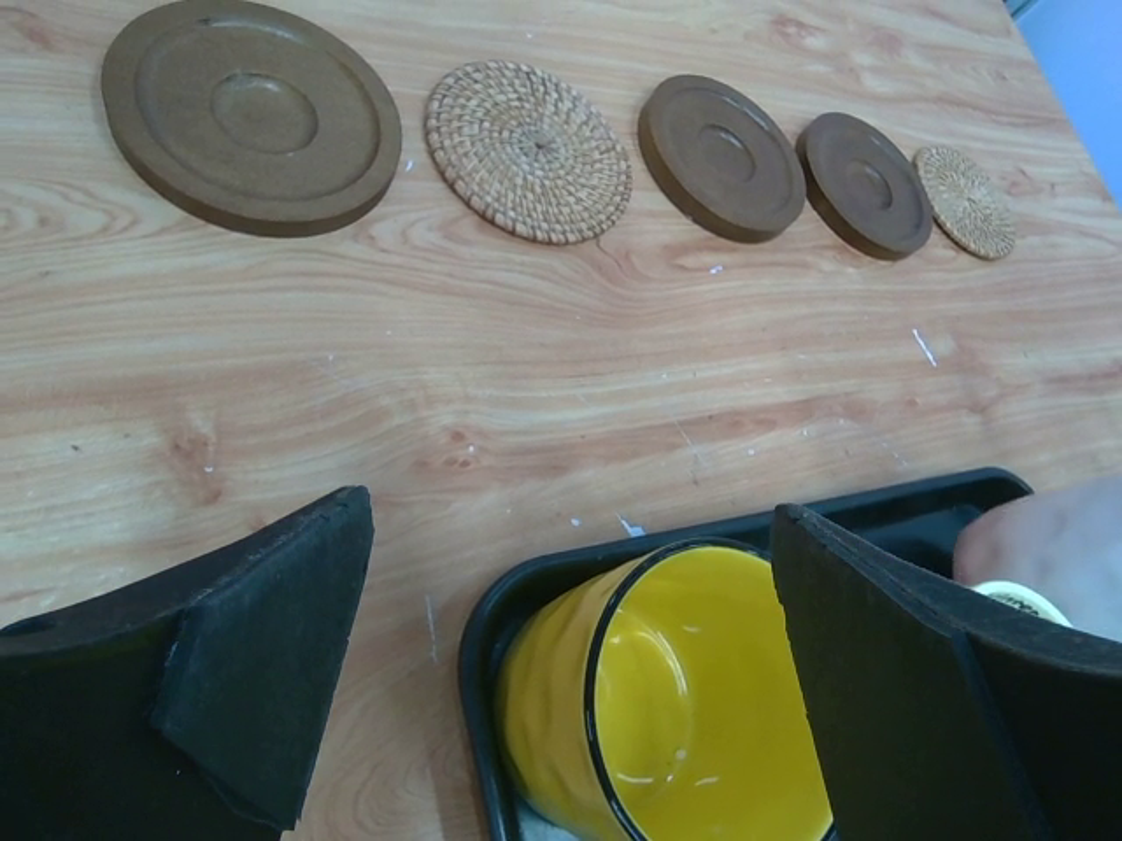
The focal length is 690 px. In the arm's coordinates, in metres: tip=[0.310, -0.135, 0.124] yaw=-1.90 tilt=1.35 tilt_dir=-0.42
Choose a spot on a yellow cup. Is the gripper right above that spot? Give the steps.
Yellow cup: at (702, 719)
Going straight down, the gripper lands at: (441, 605)
Error right in the picture ≈ 0.096 m
Error up in the picture ≈ -0.034 m
Picture right, in the arm's axes = (cos(yaw), sin(yaw)) = (cos(-1.90), sin(-1.90)) = (-0.323, -0.946)
Picture up, in the arm's axes = (-sin(yaw), cos(yaw)) = (0.946, -0.323)
Move = error right * picture right + error up * picture up = 0.096 * (-0.323, -0.946) + (-0.034) * (0.946, -0.323) = (-0.063, -0.080) m
Goal = tip + move = (0.310, -0.135) + (-0.063, -0.080) = (0.247, -0.215) m
Distance to move = sqrt((-0.063)^2 + (-0.080)^2) = 0.102 m
Lined up (within 0.02 m)? 0.102 >= 0.02, so no
